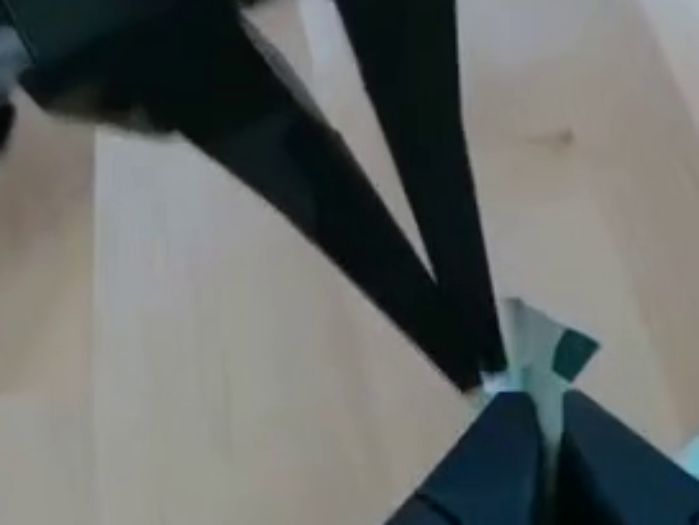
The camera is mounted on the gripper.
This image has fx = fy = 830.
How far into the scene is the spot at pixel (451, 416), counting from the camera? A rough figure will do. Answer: 0.27 m or so.
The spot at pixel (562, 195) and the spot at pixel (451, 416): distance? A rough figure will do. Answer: ~0.09 m
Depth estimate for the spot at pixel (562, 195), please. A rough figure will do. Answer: Its depth is about 0.30 m.
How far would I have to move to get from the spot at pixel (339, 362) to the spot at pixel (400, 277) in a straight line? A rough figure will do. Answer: 0.16 m
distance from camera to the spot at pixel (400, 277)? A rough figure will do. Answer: I'd say 0.14 m.
